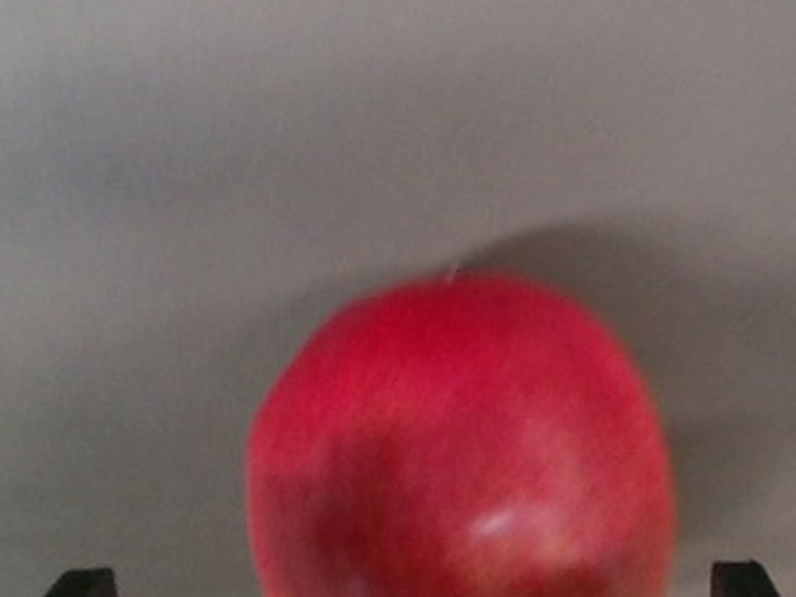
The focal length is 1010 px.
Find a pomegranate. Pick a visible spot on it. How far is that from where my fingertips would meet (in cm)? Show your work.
Where the fingertips would meet: at (417, 585), depth ≈ 16.4 cm
Pomegranate: at (462, 489), depth ≈ 16.0 cm
Ahead = object depth − fingertip depth = 16.0 − 16.4 = -0.4 cm
Right of the fingertips ≈ 0.8 cm
Down from the fingertips ≈ -1.7 cm
Total distance = √(ahead² + right² + down²) = √((-0.4)² + 0.8² + (-1.7)²) = 1.9 cm
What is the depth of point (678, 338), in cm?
21.4
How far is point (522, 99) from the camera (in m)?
0.202
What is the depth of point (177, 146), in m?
0.214
